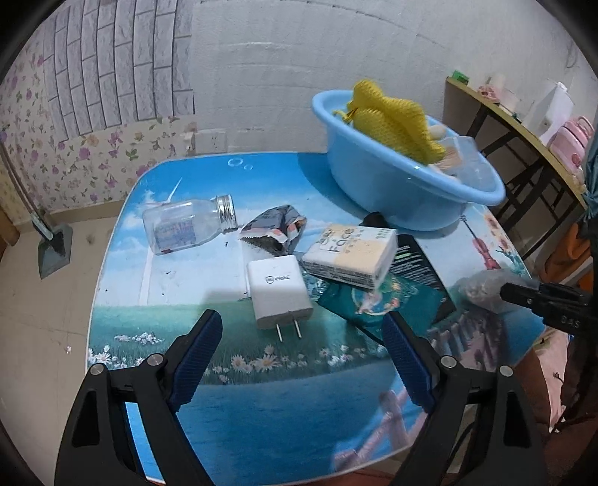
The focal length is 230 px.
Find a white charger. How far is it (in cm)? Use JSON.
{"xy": [281, 301], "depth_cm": 14.5}
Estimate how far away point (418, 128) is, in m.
0.13
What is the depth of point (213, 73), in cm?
50.0
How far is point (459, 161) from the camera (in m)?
0.18
